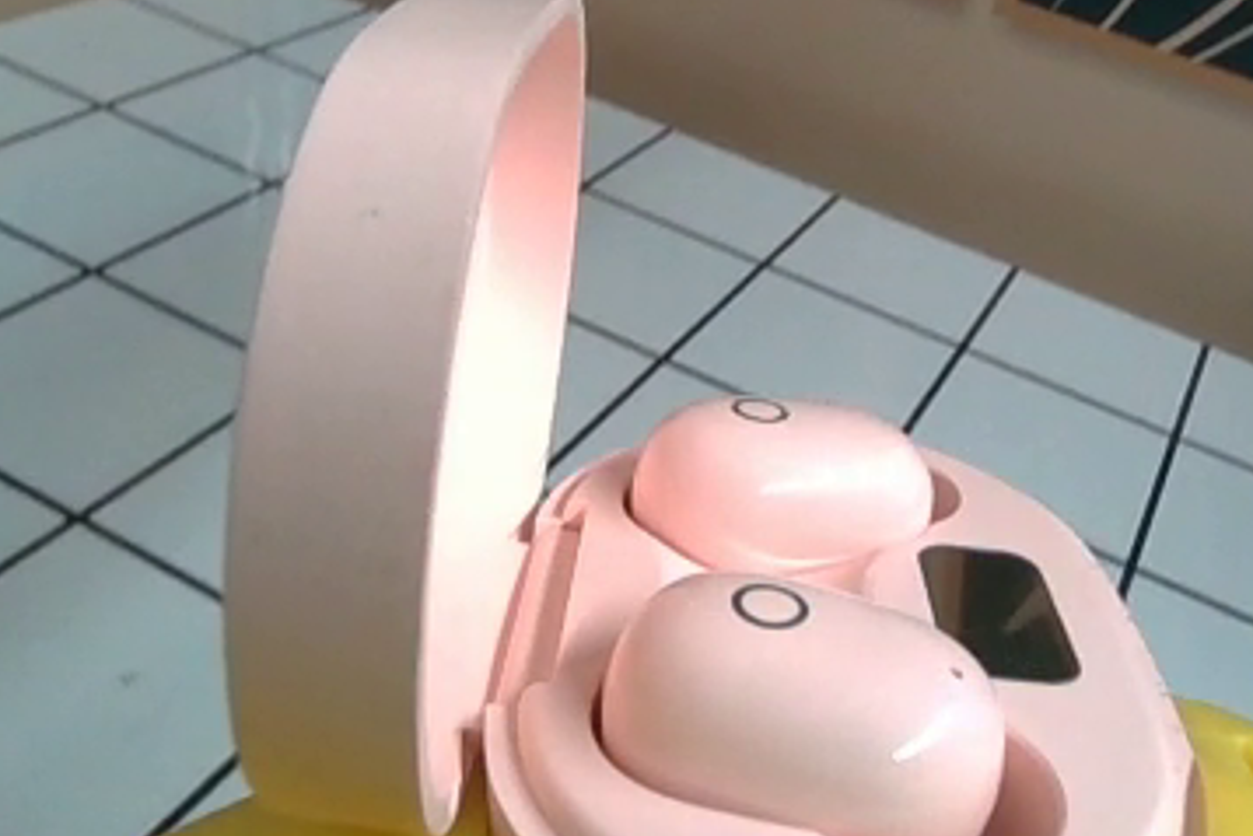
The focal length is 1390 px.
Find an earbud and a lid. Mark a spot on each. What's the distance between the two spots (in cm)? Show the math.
Earbud: pixel (782, 701), depth ≈ 6.8 cm
Lid: pixel (400, 383), depth ≈ 5.6 cm
Gap in the image plane ≈ 2.2 cm
Depth gap = 6.8 - 5.6 = 1.2 cm
Distance = √(gap in the image plane² + depth gap²) = √(2.2² + 1.2²) = 2.5 cm
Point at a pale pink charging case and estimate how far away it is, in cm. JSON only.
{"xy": [425, 613], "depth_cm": 5.9}
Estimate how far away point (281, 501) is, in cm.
5.9
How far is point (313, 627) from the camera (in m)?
0.061
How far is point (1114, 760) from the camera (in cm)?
7.3
